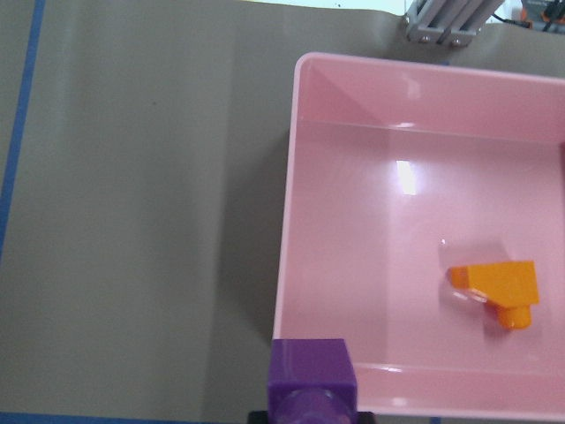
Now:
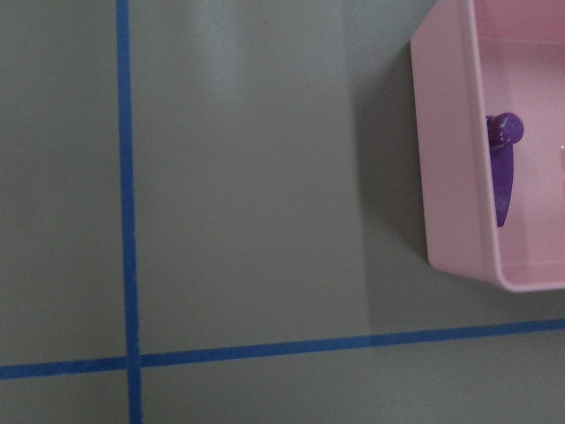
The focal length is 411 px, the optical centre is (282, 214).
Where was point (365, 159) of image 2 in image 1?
[227, 241]
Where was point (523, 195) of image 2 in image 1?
[389, 289]
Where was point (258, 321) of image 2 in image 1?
[96, 389]
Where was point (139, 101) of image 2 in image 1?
[20, 173]
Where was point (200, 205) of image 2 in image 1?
[59, 272]
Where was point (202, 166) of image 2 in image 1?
[67, 236]
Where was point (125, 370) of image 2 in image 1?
out of view
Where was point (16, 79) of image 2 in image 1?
out of view
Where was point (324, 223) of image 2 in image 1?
[176, 300]
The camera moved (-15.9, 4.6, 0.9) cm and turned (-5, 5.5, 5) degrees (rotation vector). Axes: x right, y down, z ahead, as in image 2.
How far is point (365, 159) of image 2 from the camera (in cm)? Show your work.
Match in image 1: (227, 241)
Lens distortion: small
With the camera's turn undone = (227, 241) rotated by (5, -5.5, -5) degrees = (187, 212)
Shift in x = 187 - 365 = -178 px
Pixels from centre = 187 - 282 = -95 px
Depth = (focal length * move right - pixels from centre * move ahead) / shift = (411 * (-15.9) - (-95) * 0.9) / (-178) = (-6534.9 - (-85.5)) / (-178) = -6449.4 / (-178) = 36.2 cm
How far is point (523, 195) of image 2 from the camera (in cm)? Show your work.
Match in image 1: (389, 289)
Lens distortion: small
With the camera's turn undone = (389, 289) rotated by (5, -5.5, -5) degrees = (351, 244)
Shift in x = 351 - 523 = -172 px
Pixels from centre = 351 - 282 = 69 px
Depth = (focal length * move right - pixels from centre * move ahead) / shift = (411 * (-15.9) - 69 * 0.9) / (-172) = (-6534.9 - 62.1) / (-172) = -6597 / (-172) = 38.4 cm
